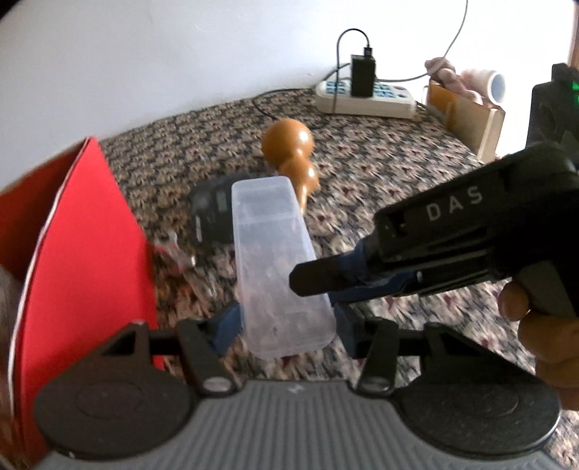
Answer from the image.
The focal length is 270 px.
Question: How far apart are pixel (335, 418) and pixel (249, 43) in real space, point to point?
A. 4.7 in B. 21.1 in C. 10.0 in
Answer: B. 21.1 in

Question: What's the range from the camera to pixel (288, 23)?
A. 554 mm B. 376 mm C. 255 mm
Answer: B. 376 mm

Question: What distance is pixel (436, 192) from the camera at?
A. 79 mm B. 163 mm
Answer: A. 79 mm

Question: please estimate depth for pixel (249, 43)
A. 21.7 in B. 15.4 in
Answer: B. 15.4 in

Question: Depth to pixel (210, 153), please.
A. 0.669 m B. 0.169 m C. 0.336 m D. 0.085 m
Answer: C. 0.336 m

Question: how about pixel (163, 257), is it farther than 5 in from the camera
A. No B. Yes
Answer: B. Yes

